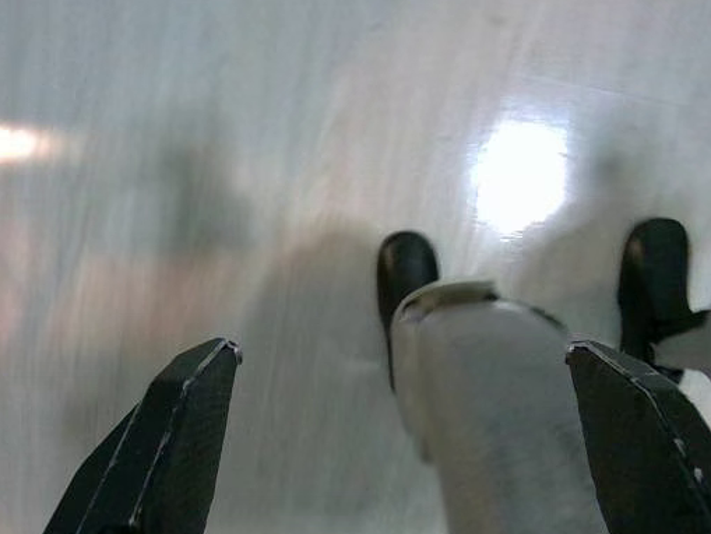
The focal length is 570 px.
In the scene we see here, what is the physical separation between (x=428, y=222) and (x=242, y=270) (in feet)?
0.683

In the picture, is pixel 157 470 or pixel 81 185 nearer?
pixel 157 470

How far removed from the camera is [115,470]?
0.072 metres

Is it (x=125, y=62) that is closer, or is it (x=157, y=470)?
(x=157, y=470)

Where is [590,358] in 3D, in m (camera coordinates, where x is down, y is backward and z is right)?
(0.017, -0.102, 0.043)

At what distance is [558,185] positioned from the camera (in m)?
0.591

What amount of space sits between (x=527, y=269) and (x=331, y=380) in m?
0.247

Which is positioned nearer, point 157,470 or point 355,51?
point 157,470

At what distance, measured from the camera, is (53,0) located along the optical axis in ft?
1.959

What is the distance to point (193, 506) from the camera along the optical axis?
83 mm

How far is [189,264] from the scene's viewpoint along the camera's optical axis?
2.069ft

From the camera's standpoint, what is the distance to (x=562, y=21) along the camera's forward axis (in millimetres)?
564

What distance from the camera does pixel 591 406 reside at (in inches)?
3.93

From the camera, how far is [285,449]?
654 mm

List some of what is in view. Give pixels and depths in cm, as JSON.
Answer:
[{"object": "pale floor", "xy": [197, 120], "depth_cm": 60.5}]

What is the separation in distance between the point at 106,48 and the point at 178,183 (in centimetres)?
15.4

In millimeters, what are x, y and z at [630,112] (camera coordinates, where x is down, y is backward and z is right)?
(-157, -574, 279)

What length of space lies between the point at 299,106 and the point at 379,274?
0.630 feet
